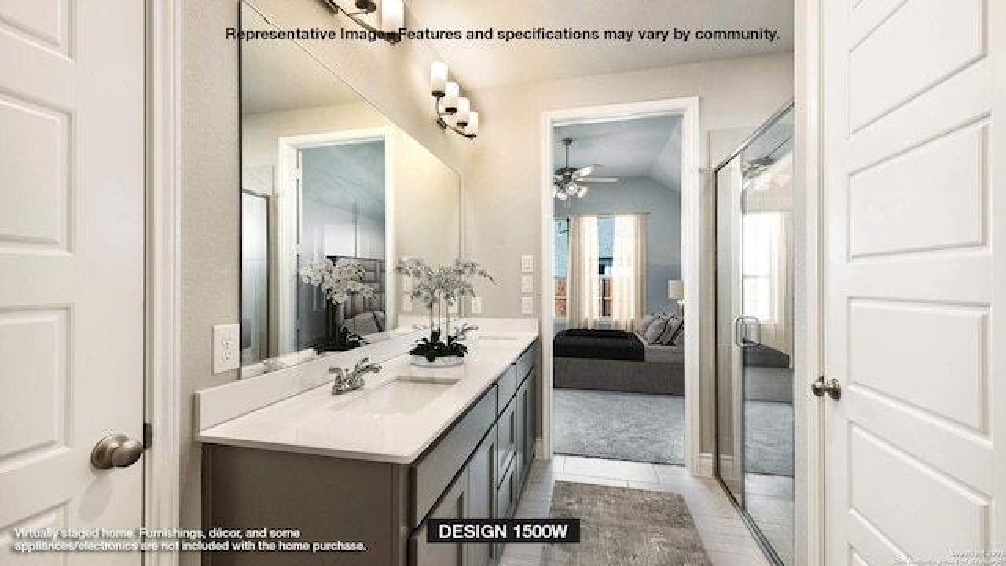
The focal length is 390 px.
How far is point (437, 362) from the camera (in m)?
1.831
